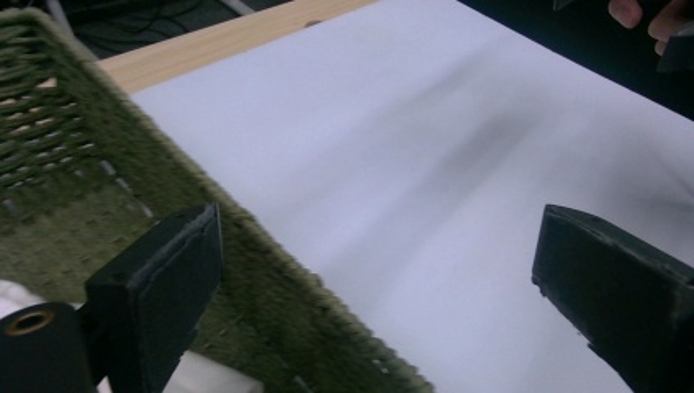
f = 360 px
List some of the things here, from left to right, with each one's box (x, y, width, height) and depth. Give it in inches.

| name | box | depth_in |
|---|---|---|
| green woven basket | [0, 10, 432, 383] | 10.8 |
| white paper sheet | [133, 0, 561, 393] | 14.2 |

